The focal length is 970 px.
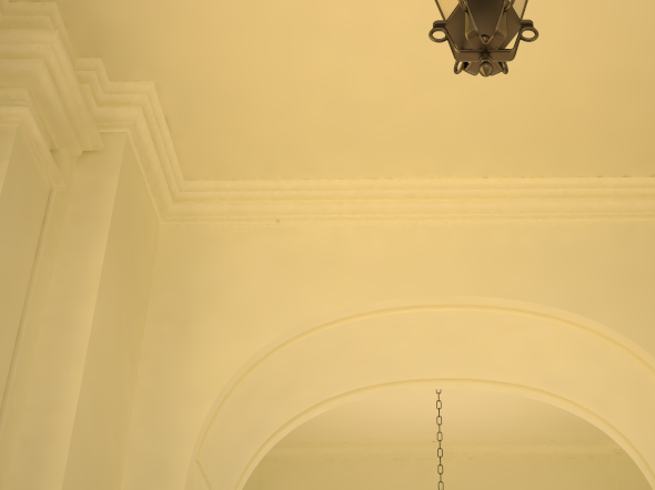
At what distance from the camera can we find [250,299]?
289 inches

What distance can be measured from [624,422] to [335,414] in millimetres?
3955

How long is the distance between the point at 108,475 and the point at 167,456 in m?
0.48

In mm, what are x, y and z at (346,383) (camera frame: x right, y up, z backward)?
(157, -1145, -8050)

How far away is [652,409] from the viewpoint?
7.11m

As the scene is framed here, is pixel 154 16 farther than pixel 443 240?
No

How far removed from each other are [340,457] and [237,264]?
453cm

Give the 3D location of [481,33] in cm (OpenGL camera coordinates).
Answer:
(56, 76, -365)

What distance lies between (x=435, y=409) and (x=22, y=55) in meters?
6.03

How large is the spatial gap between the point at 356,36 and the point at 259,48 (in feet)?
2.16

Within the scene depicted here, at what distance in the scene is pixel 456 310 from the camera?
737cm

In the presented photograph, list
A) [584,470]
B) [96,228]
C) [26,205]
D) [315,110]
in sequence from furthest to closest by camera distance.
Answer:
[584,470], [315,110], [96,228], [26,205]

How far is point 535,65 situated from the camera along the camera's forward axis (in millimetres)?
6749

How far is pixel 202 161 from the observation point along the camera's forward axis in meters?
7.65

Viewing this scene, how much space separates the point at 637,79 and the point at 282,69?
2431 mm

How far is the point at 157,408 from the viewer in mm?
6824

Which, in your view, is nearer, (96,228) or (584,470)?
(96,228)

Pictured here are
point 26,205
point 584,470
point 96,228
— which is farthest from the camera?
point 584,470

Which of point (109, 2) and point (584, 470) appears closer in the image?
point (109, 2)

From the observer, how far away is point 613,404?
24.8 feet

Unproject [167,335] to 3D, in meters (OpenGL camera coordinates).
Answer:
(-1.16, -0.67, -7.20)

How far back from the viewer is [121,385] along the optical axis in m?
6.62

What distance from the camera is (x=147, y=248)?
24.4 ft
